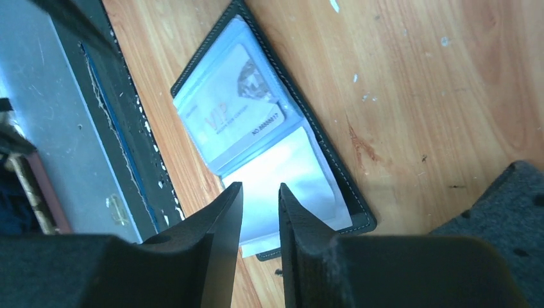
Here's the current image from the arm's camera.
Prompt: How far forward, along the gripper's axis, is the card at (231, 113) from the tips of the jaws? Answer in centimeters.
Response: 5.7 cm

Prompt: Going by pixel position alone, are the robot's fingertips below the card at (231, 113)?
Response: yes

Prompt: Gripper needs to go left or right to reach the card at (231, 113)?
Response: left

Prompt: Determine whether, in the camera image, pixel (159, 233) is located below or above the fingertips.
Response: below

